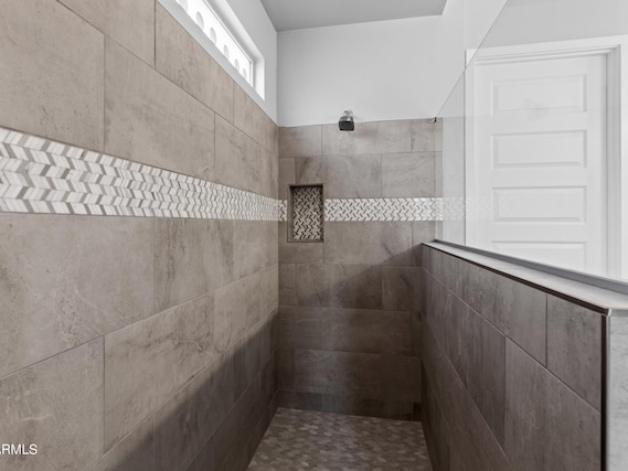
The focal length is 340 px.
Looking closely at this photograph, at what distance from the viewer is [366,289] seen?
248 centimetres

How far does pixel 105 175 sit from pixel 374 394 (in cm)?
227

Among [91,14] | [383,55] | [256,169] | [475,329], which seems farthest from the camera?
[383,55]

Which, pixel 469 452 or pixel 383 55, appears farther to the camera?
pixel 383 55

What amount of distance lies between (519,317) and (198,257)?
109 centimetres

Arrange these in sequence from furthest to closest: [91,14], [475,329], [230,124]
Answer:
[230,124], [475,329], [91,14]

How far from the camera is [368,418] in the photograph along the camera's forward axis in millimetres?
2439

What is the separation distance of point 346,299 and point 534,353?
1841mm

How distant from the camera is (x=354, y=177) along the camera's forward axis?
8.12ft

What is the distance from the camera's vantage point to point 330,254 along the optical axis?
2511mm

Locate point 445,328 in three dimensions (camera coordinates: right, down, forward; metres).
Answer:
(0.59, 0.42, 1.56)

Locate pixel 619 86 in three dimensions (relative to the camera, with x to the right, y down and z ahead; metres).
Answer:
(0.55, -0.27, 0.62)

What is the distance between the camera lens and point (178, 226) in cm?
122

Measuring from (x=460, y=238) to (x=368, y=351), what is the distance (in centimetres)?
118

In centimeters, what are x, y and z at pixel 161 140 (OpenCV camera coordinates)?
(-49, -31, 111)

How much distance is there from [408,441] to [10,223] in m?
2.33

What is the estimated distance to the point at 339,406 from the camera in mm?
2494

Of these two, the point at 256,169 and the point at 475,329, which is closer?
the point at 475,329

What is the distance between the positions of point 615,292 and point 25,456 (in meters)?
1.13

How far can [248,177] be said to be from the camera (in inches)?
76.5

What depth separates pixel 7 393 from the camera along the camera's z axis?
0.63m

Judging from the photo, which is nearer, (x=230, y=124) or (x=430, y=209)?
(x=230, y=124)

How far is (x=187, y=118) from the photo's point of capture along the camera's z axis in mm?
1264
